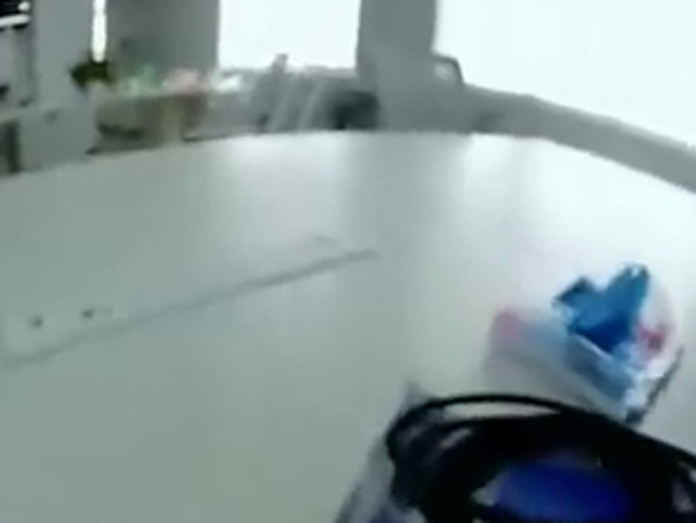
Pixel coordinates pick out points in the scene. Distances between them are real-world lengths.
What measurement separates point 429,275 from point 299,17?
11.739 feet

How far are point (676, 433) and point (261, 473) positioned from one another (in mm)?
220

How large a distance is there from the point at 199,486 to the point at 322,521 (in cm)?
4.8

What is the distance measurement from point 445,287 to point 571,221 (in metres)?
0.340

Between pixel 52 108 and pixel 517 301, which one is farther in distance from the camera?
pixel 52 108

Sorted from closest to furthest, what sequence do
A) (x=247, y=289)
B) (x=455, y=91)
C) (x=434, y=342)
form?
(x=434, y=342), (x=247, y=289), (x=455, y=91)

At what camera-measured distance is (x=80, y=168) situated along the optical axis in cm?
69.8

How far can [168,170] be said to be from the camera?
0.663m

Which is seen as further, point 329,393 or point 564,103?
point 564,103

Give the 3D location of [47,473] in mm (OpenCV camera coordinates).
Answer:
(-118, 78, 154)

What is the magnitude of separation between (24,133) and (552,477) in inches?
117.14

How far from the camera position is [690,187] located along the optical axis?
1.763m

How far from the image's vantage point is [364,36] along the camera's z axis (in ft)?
9.551

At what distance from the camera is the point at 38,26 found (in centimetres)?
395.2

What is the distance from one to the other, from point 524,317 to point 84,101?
3.050 meters

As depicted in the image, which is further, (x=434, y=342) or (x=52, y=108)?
(x=52, y=108)

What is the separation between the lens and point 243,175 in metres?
0.641

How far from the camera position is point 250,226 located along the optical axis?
1.439 ft

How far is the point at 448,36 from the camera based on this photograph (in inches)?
101.10

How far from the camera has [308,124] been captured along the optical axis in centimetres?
223.5

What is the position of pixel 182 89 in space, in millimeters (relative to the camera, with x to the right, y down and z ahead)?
(-1015, -1141, 2917)

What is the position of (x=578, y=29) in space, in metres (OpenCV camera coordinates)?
(1.107, -1.177, 2.027)

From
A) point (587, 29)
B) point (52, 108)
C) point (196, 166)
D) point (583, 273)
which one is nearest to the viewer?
point (583, 273)
